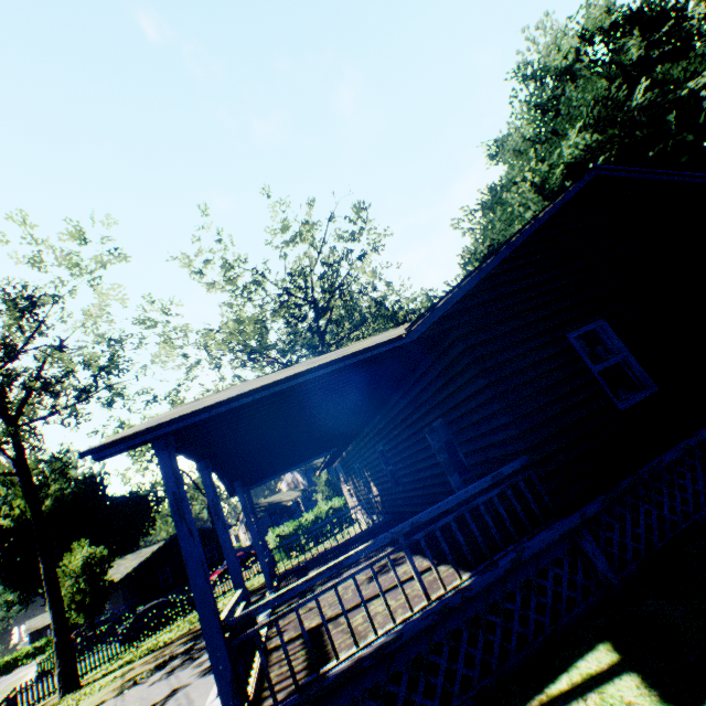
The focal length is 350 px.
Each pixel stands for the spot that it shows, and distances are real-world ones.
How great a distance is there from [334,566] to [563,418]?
14.2 feet

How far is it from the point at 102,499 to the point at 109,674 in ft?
152

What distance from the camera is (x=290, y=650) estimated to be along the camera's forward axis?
5633 mm

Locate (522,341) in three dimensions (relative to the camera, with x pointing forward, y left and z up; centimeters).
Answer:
(644, -309, 21)

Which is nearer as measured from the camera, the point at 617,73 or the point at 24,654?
the point at 617,73

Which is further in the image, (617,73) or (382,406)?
(617,73)

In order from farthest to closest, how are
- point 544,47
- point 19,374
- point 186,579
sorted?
point 186,579
point 544,47
point 19,374

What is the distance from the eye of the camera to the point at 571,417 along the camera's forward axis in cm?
596

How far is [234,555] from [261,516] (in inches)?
2099

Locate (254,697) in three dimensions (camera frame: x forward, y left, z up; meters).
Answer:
(4.56, 1.28, -4.46)

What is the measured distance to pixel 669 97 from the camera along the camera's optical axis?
23.3 metres

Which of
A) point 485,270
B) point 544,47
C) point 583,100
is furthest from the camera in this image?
point 544,47

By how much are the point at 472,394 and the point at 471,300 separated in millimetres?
1755

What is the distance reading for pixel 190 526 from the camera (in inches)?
176

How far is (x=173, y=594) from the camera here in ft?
125

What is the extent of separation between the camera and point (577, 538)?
5.19m

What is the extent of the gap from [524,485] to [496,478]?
46 cm

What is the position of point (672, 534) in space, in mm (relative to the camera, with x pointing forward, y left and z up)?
(5504, -4979, -2829)

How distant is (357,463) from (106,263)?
17129 millimetres

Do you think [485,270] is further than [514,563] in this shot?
Yes

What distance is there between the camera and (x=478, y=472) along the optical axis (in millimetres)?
7125

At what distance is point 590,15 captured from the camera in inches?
995

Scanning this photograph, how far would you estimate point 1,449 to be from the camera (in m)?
20.8
